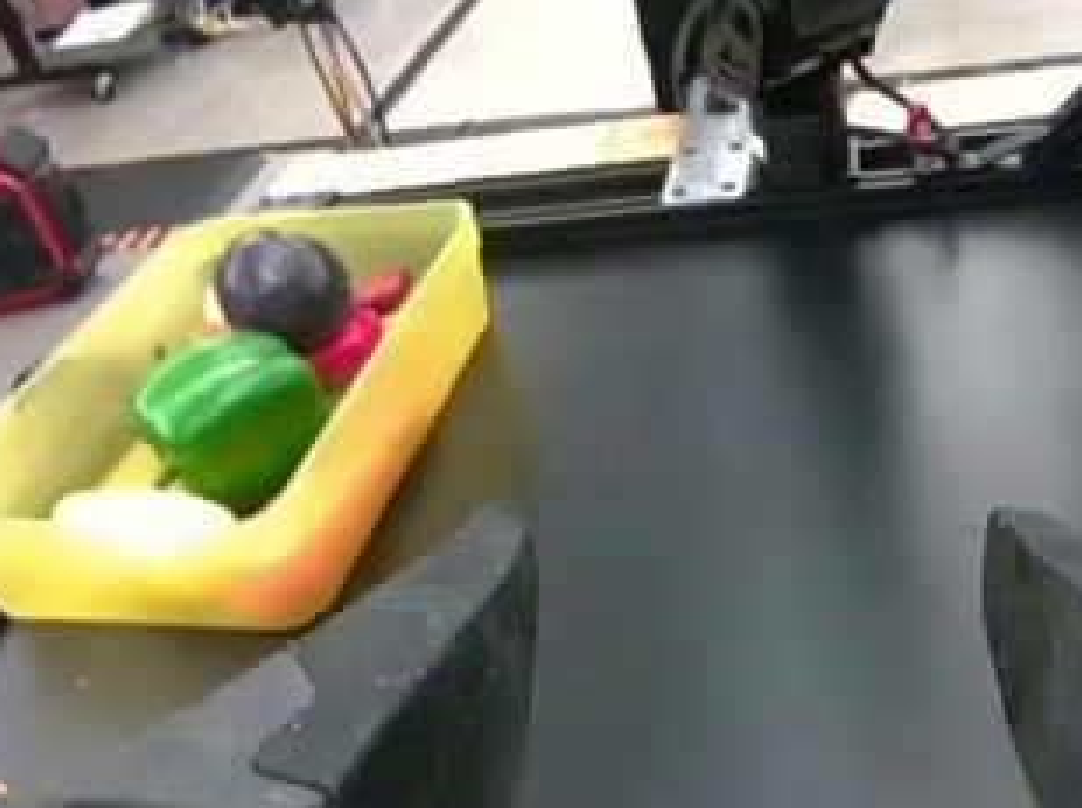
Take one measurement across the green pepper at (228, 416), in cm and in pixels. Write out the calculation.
Physical span ≈ 7.2 cm
Edge pixels: (173, 472), (292, 353)
Span in pixels = √((292 - 173)² + (472 - 353)²) = 168 px
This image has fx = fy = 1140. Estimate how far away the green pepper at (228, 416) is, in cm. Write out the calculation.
Depth = focal length × physical span / span in pixels = 1140 × 7.2 / 168 = 48.9 cm
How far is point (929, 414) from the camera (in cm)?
50.1
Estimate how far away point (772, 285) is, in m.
0.61
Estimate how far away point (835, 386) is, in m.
0.53
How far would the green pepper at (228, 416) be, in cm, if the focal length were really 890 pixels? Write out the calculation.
Depth = focal length × physical span / span in pixels = 890 × 7.2 / 168 = 38.1 cm
